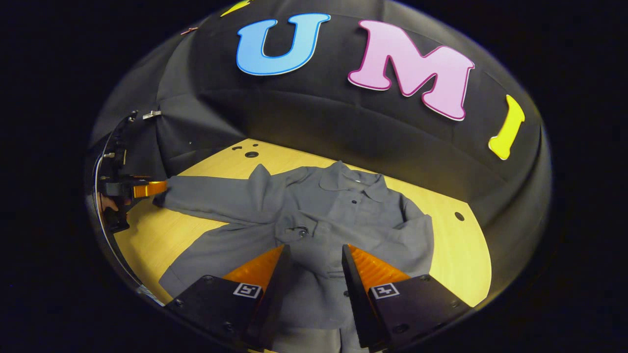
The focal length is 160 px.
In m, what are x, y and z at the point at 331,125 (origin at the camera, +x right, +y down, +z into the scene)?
(0.052, -0.199, 0.471)

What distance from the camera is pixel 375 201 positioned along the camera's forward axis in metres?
0.42

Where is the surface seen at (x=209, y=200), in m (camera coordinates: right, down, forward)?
(-0.251, 0.053, 0.314)

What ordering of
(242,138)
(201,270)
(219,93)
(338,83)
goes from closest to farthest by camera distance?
(201,270), (338,83), (219,93), (242,138)

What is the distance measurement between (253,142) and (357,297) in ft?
2.32

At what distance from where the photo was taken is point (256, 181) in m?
0.37

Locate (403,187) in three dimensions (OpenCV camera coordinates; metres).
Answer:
(0.323, 0.025, 0.515)

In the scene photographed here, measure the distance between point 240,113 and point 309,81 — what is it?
0.33m

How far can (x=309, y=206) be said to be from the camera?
14.99 inches

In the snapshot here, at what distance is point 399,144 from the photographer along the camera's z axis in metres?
0.44

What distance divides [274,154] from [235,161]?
15.3 centimetres

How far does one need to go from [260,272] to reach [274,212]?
0.792 feet

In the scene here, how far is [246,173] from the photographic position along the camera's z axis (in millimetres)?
469

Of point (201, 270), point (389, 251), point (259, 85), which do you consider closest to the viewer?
point (201, 270)

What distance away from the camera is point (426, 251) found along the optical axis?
24.7cm

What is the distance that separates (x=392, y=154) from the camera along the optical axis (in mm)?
481

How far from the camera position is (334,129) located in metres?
0.48

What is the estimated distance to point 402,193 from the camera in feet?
1.58

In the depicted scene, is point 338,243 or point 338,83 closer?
point 338,243

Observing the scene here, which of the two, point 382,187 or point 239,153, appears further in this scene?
point 239,153

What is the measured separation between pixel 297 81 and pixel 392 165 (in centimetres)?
44.8

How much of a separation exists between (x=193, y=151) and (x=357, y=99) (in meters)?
0.68
